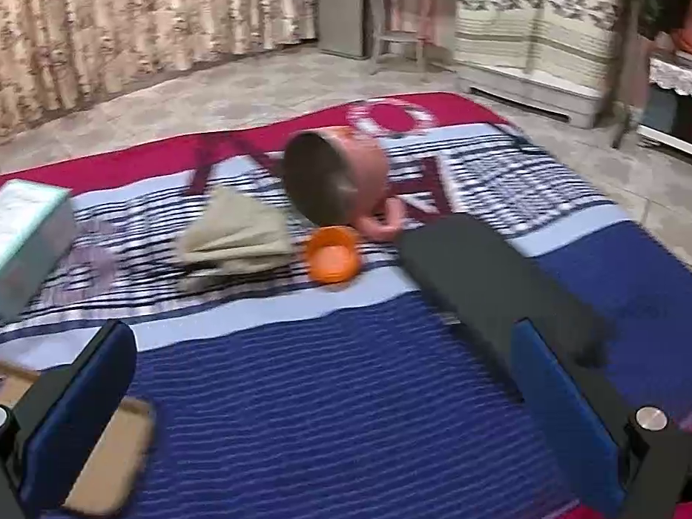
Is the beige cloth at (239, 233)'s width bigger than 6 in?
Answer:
nope
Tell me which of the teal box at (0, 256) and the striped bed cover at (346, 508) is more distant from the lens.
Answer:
the teal box
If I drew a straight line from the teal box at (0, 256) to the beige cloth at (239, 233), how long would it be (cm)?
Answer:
approx. 17.4 cm
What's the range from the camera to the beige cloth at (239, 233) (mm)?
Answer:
approx. 312 mm
